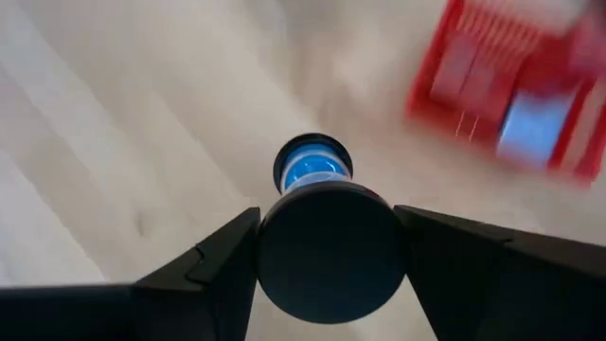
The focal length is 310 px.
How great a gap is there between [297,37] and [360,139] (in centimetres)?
11.2

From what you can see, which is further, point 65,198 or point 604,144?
point 65,198

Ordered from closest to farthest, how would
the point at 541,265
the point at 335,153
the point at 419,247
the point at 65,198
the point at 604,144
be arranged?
1. the point at 541,265
2. the point at 419,247
3. the point at 335,153
4. the point at 604,144
5. the point at 65,198

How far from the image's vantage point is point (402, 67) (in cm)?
28.6

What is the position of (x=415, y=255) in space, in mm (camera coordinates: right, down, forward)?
(33, 25, 89)

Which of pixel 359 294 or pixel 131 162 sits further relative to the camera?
pixel 131 162

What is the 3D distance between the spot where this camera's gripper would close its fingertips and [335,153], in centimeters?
6.2

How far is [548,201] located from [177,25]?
14.96 inches

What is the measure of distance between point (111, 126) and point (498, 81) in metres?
0.342

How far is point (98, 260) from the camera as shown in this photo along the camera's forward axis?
273 mm

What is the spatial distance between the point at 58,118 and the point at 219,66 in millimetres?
155

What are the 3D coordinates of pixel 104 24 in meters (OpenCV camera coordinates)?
(-0.185, -0.136, 0.287)

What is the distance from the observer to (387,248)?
3.58 inches

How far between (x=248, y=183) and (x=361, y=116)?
0.119m

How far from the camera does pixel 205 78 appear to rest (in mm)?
284

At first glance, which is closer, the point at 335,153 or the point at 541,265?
the point at 541,265

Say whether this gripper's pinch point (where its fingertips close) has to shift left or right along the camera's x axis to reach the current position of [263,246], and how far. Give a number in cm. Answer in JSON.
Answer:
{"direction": "left", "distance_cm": 2.2}

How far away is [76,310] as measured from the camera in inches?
1.35

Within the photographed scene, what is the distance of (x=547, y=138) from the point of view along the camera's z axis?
25.3 centimetres

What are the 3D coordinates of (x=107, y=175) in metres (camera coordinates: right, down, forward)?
(-0.176, 0.006, 0.278)

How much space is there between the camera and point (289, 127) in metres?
0.282

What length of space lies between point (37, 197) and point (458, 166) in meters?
0.384

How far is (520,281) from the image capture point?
0.053 metres

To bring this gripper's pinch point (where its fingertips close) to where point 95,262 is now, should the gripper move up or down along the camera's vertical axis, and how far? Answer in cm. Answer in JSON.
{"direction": "down", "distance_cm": 6.5}

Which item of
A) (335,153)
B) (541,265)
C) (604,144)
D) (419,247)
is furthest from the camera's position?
(604,144)

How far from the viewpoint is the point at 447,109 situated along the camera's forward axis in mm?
253

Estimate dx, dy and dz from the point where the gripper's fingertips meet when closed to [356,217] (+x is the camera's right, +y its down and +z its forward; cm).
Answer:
(0.5, -0.5, -2.0)
